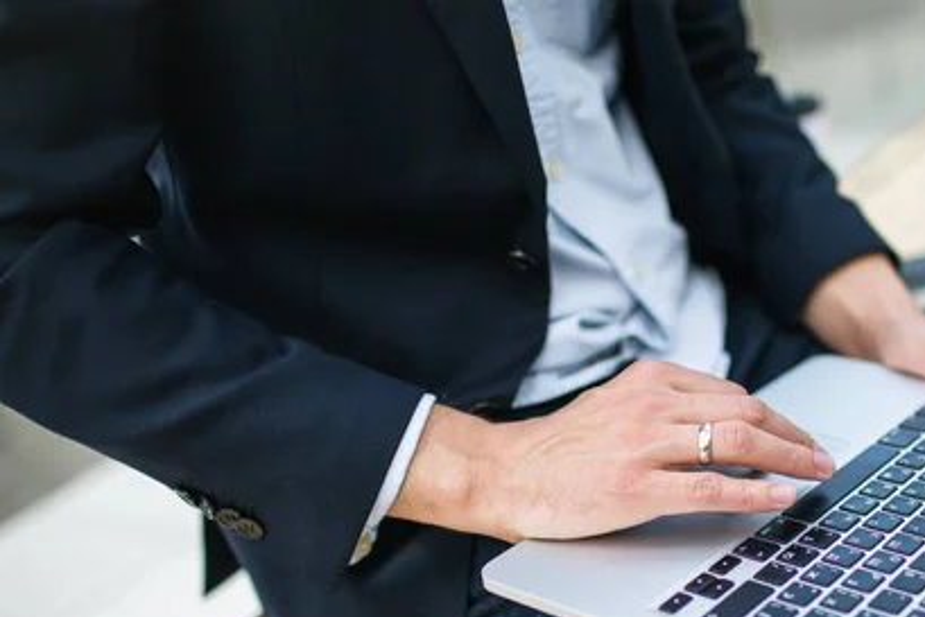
The laptop key at (840,484) lies at roughly 94cm from the camera.
The direct distance between the laptop key at (840,484) and pixel (417,116) works out to 29cm.
The estimated distance from the laptop at (910,509) to the laptop keyboard at (887,536) is 3cm.
The camera depth at pixel (360,211) is 96cm.
